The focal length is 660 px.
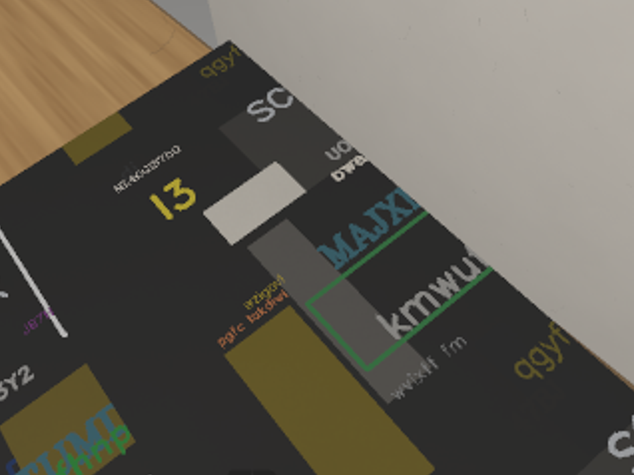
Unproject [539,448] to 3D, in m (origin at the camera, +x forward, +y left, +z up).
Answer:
(0.123, -0.038, -0.037)

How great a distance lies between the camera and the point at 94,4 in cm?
20.2

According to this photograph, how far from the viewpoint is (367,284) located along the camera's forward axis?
0.139m

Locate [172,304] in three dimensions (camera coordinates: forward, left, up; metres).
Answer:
(0.139, 0.031, -0.014)

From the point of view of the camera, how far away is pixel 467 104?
0.664 meters

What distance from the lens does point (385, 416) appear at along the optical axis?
0.126 meters

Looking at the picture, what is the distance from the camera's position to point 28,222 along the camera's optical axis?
0.493 feet

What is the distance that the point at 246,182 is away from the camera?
15.3cm

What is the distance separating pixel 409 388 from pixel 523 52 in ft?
1.628

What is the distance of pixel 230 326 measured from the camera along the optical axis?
0.136m

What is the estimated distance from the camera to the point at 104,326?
5.38 inches
